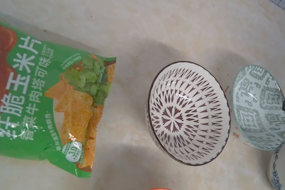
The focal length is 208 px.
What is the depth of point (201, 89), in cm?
26.0
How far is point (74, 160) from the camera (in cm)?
20.0
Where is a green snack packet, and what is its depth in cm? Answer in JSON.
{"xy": [8, 97], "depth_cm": 17.6}
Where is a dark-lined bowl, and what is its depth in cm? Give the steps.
Location: (187, 112)
Endpoints: (147, 113), (230, 113)
Apparent size = 230 − 147 = 83 px
Real size ≈ 10.1 cm
Depth = focal length × real size / apparent size = 208 × 10.1 / 83 = 25.3 cm
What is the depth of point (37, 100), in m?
0.18
